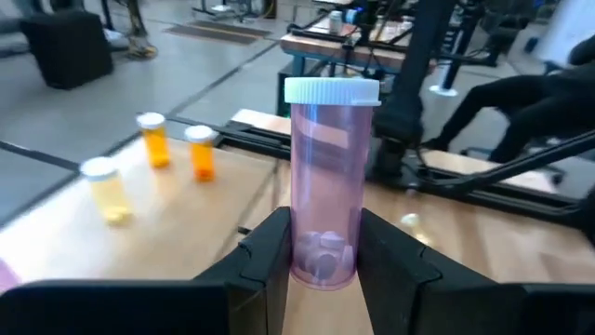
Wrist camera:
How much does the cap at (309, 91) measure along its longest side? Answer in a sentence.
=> The physical length of the cap at (309, 91) comes to roughly 26 millimeters.
